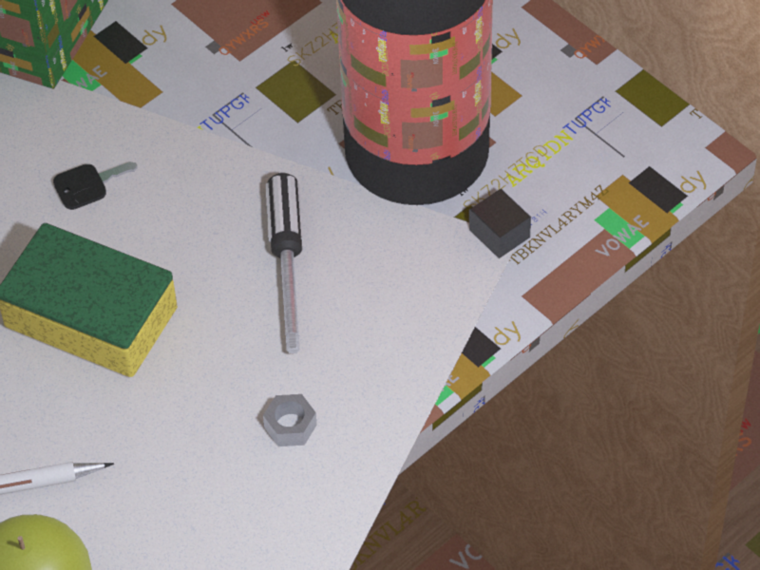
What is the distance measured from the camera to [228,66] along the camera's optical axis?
1.566 metres

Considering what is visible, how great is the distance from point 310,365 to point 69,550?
19.7 cm

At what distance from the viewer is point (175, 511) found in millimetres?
1384

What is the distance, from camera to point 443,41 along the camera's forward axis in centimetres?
138.1

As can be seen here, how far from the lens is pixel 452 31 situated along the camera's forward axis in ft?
4.523

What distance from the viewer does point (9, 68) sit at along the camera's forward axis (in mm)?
1558

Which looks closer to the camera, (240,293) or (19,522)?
(19,522)

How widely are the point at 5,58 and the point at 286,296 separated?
25.2cm

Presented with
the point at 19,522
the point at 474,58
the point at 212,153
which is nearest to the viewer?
the point at 19,522

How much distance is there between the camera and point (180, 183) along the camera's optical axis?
59.60 inches

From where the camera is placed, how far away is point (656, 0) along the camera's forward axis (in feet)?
4.921

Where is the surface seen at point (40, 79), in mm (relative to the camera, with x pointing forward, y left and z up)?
(1554, 210, 127)

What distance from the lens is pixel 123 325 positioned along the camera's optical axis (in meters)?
1.412

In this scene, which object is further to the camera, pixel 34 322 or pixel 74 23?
pixel 74 23

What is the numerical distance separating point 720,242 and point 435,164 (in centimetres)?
23.8

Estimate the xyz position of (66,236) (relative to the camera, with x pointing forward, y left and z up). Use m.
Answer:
(1.449, 0.181, 0.028)

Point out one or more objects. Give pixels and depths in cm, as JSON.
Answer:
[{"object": "screwdriver", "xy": [286, 243], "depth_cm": 146.5}, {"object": "block", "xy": [500, 223], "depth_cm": 146.4}]

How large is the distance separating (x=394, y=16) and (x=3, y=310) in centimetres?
28.5
